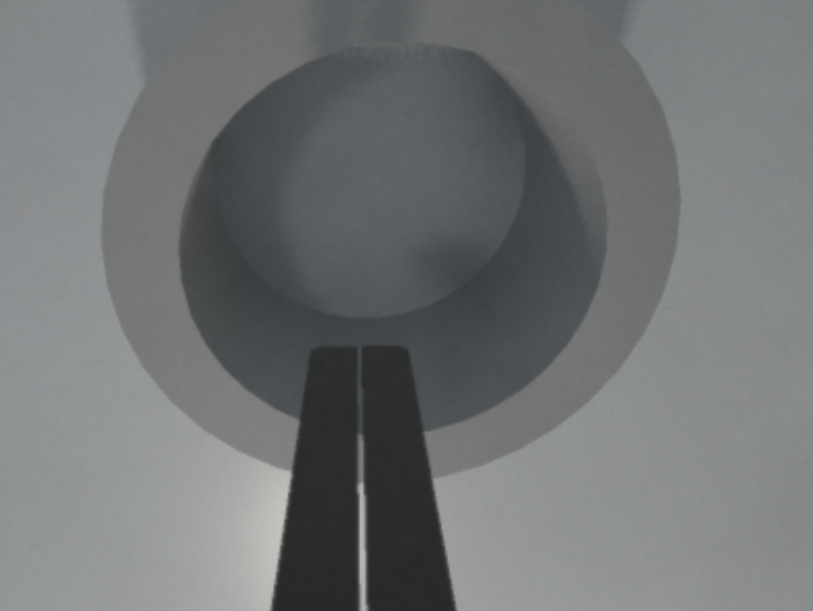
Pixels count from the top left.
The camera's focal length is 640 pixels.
Q1. Along the line the hand is pointing, how far ahead of the fingertips does the surface at (x=634, y=160) lie? Answer in cm.
A1. 2.8 cm.

Q2. Does the roll of tape at (x=464, y=342) lie closer than 4 cm to the tips of the claw?
A2. No.

Q3. Is the surface at (x=767, y=142) still farther away than 20 cm along the line the tool tip is pointing?
A3. No.

Q4. Is the surface at (x=481, y=334) positioned less than 13 cm from the arm's fingertips?
A4. Yes.

Q5. Is the gripper lined up with the surface at (x=634, y=160) to within 4 cm?
A5. No.

Q6. Hey, is the hand aimed at the surface at (x=767, y=142) to within about 4.2 cm?
A6. No.

